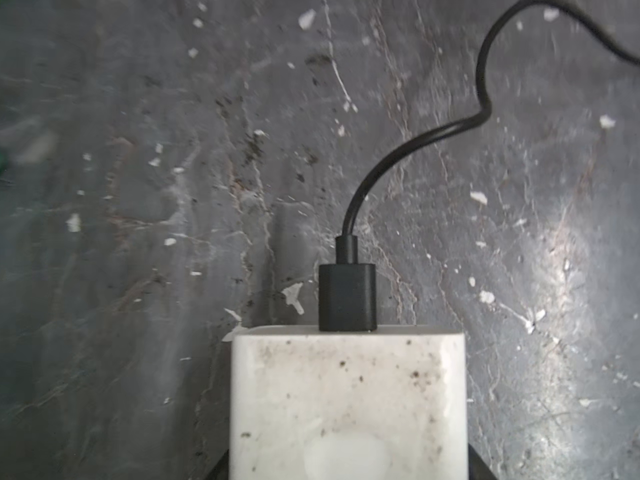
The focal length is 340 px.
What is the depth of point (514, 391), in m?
0.121
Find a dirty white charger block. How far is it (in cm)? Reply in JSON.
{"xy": [350, 456], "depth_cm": 7.0}
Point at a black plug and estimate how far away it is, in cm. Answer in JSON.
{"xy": [347, 279], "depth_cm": 8.3}
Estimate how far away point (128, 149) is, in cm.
13.5
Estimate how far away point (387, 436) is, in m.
0.071
